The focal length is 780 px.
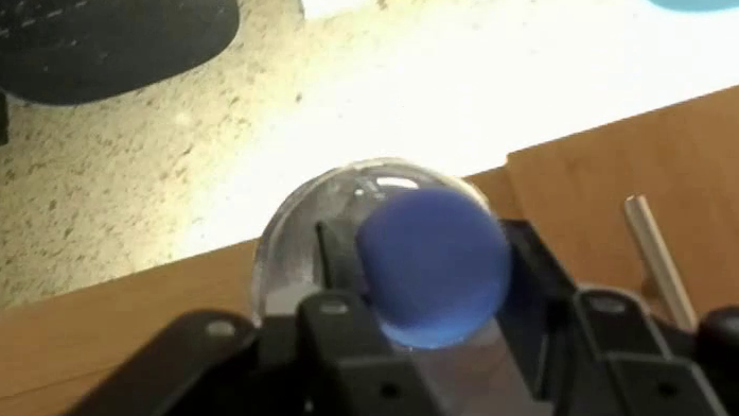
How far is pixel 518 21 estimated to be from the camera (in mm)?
785

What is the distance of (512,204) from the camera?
42.9cm

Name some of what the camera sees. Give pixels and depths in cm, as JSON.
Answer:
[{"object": "blue cap", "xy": [434, 270], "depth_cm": 15.4}]

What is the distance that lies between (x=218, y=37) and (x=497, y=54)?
27.3cm

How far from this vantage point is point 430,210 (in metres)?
0.159

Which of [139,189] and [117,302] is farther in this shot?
[139,189]

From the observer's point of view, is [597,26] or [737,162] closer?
[737,162]

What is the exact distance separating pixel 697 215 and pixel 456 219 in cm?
27.9

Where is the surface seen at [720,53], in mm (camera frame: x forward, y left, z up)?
(758, -323, 144)

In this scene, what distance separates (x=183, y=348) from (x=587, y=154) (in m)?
0.337

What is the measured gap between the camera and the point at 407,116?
0.769m

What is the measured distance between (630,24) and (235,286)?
51.7 cm

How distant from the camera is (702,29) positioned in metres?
0.766

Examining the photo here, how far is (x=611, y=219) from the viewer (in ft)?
1.326

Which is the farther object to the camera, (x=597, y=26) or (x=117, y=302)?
(x=597, y=26)

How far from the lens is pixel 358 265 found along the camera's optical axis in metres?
0.146

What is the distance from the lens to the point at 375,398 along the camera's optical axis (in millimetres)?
97

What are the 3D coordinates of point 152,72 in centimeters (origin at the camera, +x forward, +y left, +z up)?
(75.7, 21.7, 13.5)
